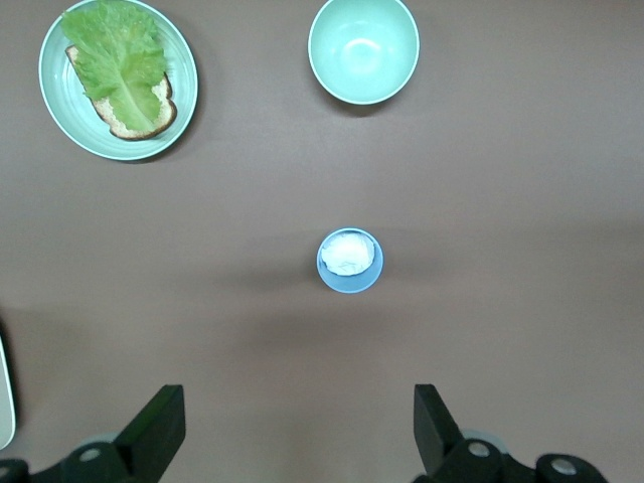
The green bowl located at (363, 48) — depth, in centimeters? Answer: 51.1
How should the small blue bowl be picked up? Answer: Grip it gently and keep it level.
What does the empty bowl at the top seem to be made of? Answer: Smooth, shiny plastic or ceramic
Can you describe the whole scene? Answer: A plate holding a slice of bread topped with lettuce sits at the upper left of a plain grayish-brown surface, with an empty mint-green bowl to its right. A small blue bowl with something white in it is near the middle. Two dark gripper fingers reach in from the bottom, and part of a pale object shows at the left edge.
